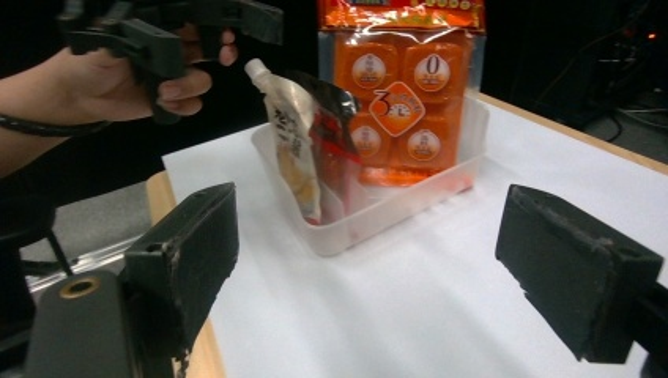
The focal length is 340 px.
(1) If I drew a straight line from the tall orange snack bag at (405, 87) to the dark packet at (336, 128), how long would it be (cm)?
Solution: 12.4 cm
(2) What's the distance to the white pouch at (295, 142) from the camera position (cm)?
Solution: 31.5 cm
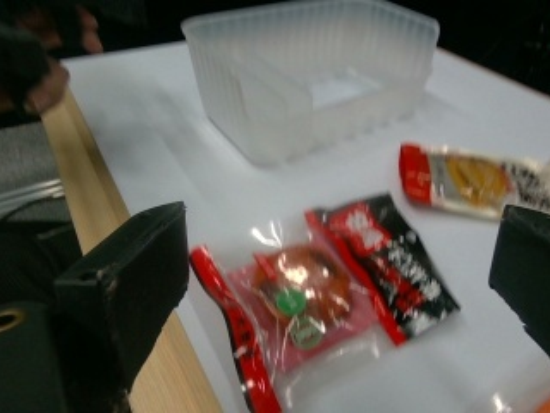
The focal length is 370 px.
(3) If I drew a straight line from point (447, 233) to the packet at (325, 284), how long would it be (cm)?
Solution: 12.4 cm
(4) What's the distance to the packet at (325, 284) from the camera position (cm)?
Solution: 22.5 cm
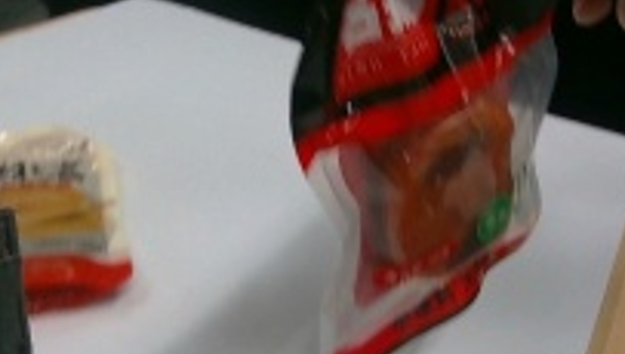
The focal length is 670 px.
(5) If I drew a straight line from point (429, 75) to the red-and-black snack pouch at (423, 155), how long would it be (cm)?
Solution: 2.7 cm
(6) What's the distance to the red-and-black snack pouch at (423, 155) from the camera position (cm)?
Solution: 21.0 cm
